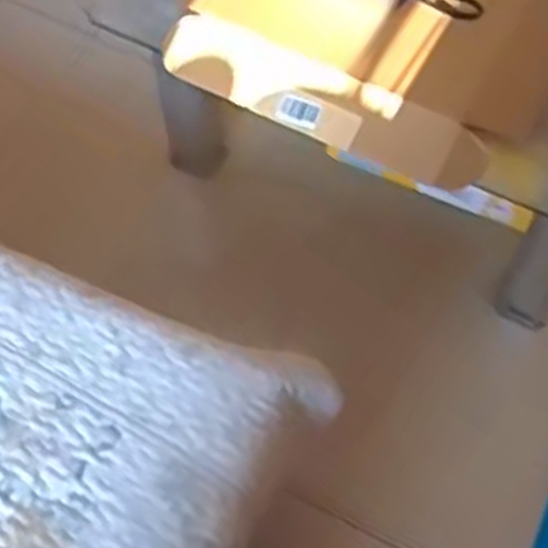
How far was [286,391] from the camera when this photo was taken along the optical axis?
1104 millimetres

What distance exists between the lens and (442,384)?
4.828ft

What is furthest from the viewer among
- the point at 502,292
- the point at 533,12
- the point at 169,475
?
the point at 502,292

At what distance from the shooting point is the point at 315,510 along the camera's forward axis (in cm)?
138.2

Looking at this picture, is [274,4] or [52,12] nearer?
[274,4]

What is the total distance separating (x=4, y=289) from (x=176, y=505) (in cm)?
33.4

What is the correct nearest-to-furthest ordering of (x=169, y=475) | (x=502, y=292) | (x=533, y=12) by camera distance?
(x=169, y=475) < (x=533, y=12) < (x=502, y=292)

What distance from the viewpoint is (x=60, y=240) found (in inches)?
62.61

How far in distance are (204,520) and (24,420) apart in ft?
0.745

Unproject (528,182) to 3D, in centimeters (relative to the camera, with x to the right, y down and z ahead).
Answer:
(30.9, -11.2, 116.8)

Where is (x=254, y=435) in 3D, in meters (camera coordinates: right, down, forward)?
(-0.021, 0.175, 1.047)

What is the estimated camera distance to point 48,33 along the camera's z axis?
1.577m

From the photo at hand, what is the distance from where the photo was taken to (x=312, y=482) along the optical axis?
1.472 meters

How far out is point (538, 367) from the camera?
1427 millimetres

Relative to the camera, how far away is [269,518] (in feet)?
4.531

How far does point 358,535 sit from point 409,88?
0.646 meters

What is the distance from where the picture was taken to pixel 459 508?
4.649 feet

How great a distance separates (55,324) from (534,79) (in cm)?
65.4

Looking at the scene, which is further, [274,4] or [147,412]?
[274,4]

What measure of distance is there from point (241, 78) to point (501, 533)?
74.4cm

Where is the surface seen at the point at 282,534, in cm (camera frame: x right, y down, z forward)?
(1.2, 36.8, 137.0)

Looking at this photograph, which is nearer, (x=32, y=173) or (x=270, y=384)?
(x=270, y=384)

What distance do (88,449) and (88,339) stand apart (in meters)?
0.131
